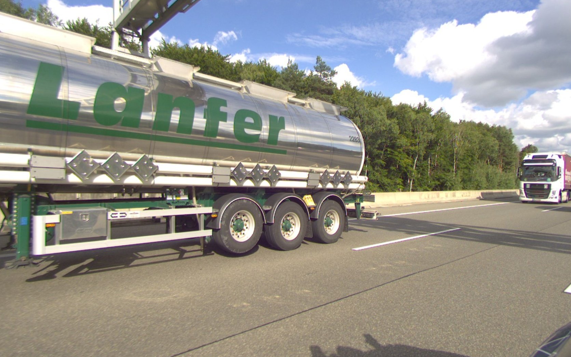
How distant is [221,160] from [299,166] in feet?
6.96

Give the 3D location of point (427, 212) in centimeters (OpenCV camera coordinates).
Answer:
(702, 163, 1710)

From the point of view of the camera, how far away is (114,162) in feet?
16.9

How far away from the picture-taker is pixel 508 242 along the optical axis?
8555mm

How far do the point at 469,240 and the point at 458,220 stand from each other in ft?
16.9

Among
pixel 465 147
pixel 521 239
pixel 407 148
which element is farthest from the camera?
pixel 465 147

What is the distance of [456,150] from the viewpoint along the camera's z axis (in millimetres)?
80533

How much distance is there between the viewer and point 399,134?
59.3 m

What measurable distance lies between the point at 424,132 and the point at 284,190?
211 feet

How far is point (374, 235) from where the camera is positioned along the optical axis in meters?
9.65

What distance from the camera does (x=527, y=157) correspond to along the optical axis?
2800 cm

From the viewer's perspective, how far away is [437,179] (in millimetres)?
80841

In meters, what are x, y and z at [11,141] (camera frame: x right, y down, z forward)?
(-3.58, -0.46, 4.33)

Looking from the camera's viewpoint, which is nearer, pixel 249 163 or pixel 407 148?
pixel 249 163

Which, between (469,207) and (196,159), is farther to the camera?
(469,207)

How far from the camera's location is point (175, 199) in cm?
759

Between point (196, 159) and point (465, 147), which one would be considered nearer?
point (196, 159)

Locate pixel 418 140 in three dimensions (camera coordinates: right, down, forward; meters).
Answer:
(25.45, -7.09, 66.26)

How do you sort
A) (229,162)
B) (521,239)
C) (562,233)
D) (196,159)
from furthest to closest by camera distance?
(562,233)
(521,239)
(229,162)
(196,159)

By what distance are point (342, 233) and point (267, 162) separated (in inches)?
114

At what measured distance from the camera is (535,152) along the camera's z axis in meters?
29.5

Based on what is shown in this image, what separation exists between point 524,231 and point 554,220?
4.72m

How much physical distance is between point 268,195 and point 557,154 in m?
28.8
